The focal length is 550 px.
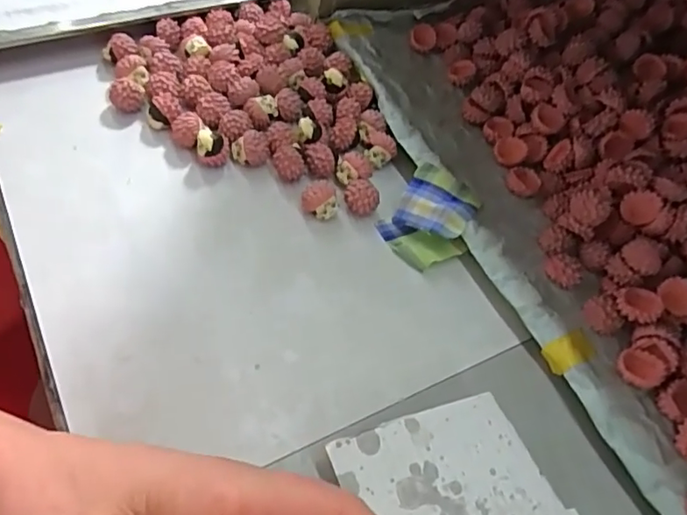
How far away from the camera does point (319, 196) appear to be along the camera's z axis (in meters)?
0.31

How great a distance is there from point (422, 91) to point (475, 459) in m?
0.25

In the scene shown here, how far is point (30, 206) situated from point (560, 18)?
37.3 centimetres

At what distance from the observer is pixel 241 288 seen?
28.4 centimetres

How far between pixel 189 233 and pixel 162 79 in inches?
4.36

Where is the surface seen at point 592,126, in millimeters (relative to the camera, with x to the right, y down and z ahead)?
(153, -81, 352)

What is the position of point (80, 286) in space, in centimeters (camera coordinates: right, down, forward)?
(-13.2, 1.5, 27.0)

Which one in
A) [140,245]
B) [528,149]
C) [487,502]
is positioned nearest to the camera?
[487,502]

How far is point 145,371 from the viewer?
0.25m

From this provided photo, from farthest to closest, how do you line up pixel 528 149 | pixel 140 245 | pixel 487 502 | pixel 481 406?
pixel 528 149 → pixel 140 245 → pixel 481 406 → pixel 487 502

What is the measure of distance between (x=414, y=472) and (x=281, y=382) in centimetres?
7.1

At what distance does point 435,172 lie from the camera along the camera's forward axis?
1.097 ft

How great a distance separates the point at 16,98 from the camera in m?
0.34

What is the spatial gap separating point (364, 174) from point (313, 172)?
0.03 metres

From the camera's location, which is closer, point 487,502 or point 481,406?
point 487,502

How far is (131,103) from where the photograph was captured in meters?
0.34

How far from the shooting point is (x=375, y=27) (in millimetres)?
432

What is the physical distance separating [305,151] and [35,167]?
158 mm

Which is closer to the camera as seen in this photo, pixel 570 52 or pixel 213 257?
pixel 213 257

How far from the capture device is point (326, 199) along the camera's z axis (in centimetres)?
31.2

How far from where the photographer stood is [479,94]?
1.254 feet

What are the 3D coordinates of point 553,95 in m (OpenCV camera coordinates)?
(0.133, -0.103, 0.363)
